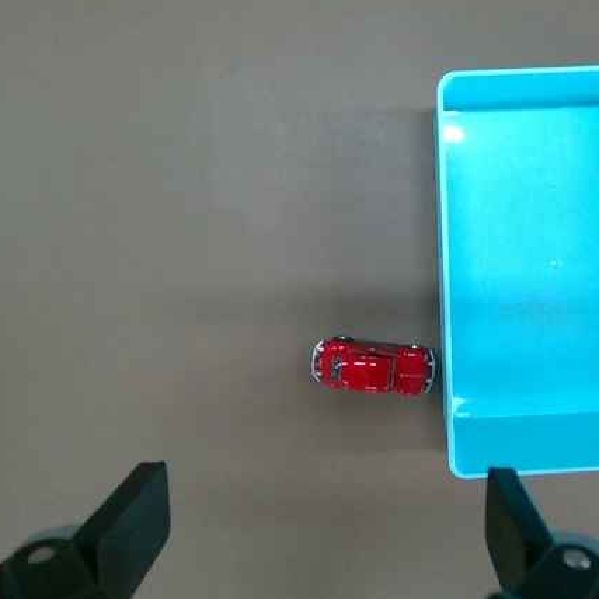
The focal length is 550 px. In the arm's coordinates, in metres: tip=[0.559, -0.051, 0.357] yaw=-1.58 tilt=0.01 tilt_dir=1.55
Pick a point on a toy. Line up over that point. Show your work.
Toy: pixel (347, 364)
Where the gripper would land: (357, 301)
Offset right in the picture ≈ -0.009 m
Offset up in the picture ≈ -0.051 m
Picture right, in the arm's axes = (cos(yaw), sin(yaw)) = (cos(-1.58), sin(-1.58)) = (-0.009, -1.000)
Picture up, in the arm's axes = (-sin(yaw), cos(yaw)) = (1.000, -0.009)
Move = offset right × picture right + offset up × picture up = -0.009 × (-0.009, -1.000) + (-0.051) × (1.000, -0.009) = (-0.051, 0.009) m
New position = tip + move = (0.559, -0.051) + (-0.051, 0.009) = (0.508, -0.042) m
Distance to move = √((-0.051)² + 0.009²) = 0.052 m
Lined up already (within 0.02 m)? 0.052 ≥ 0.02, so no
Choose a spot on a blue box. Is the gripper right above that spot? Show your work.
Blue box: pixel (596, 185)
Where the gripper would land: (357, 301)
Offset right in the picture ≈ 0.226 m
Offset up in the picture ≈ 0.107 m
Picture right, in the arm's axes = (cos(yaw), sin(yaw)) = (cos(-1.58), sin(-1.58)) = (-0.009, -1.000)
Picture up, in the arm's axes = (-sin(yaw), cos(yaw)) = (1.000, -0.009)
Move = offset right × picture right + offset up × picture up = 0.226 × (-0.009, -1.000) + 0.107 × (1.000, -0.009) = (0.105, -0.227) m
New position = tip + move = (0.559, -0.051) + (0.105, -0.227) = (0.664, -0.278) m
Distance to move = √(0.105² + (-0.227)²) = 0.250 m
Lined up (within 0.02 m)? 0.250 ≥ 0.02, so no
